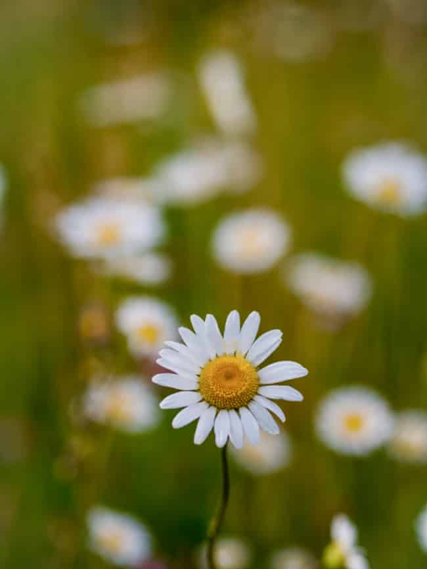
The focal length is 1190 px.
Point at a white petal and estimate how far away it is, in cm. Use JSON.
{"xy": [281, 372], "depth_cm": 31.4}
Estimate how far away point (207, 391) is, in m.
0.317
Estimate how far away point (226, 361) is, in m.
0.321
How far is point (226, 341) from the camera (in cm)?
32.2
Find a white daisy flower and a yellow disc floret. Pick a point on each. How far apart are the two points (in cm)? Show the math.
White daisy flower: pixel (226, 380), depth ≈ 31.6 cm
Yellow disc floret: pixel (228, 382), depth ≈ 31.6 cm
Difference in the image plane ≈ 0.1 cm
Depth difference = 31.6 − 31.6 = 0.0 cm
Distance = √(difference in the image plane² + depth difference²) = √(0.1² + 0.0²) = 0.1 cm
